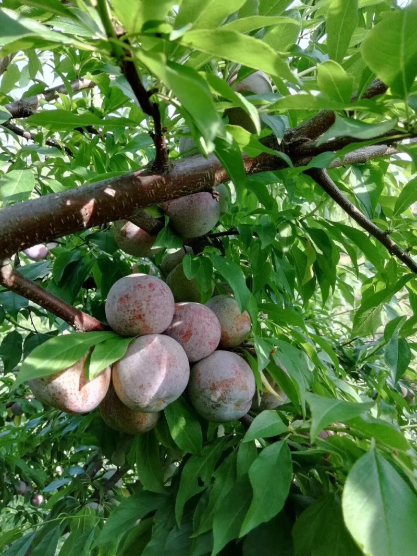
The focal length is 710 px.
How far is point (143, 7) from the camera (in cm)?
35.2
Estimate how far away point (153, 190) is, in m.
0.477
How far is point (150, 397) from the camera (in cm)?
51.2
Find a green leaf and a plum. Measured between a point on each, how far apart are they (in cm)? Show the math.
Green leaf: pixel (238, 50), depth ≈ 34.7 cm
Plum: pixel (72, 388), depth ≈ 50.9 cm
Offset in the image plane ≈ 22.3 cm
Depth offset = 50.9 − 34.7 = 16.2 cm
Distance = √(offset in the image plane² + depth offset²) = √(22.3² + 16.2²) = 27.6 cm
